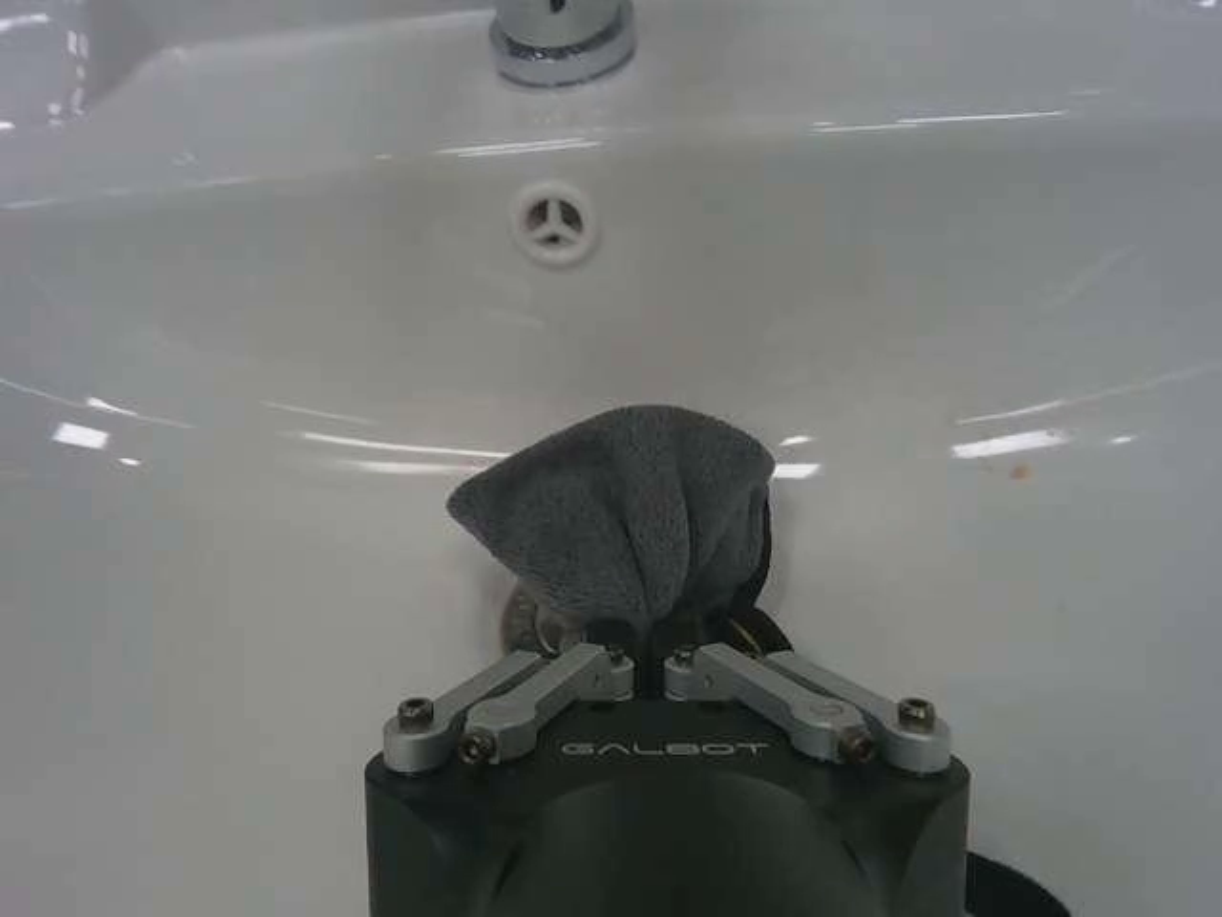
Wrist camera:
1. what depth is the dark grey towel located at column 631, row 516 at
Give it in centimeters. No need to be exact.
Approx. 18 centimeters.
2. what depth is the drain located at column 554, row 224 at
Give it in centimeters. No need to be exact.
Approx. 22 centimeters.
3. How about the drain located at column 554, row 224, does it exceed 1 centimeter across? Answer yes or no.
Yes.
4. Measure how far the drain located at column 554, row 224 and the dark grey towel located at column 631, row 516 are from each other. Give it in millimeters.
Approx. 98 millimeters.
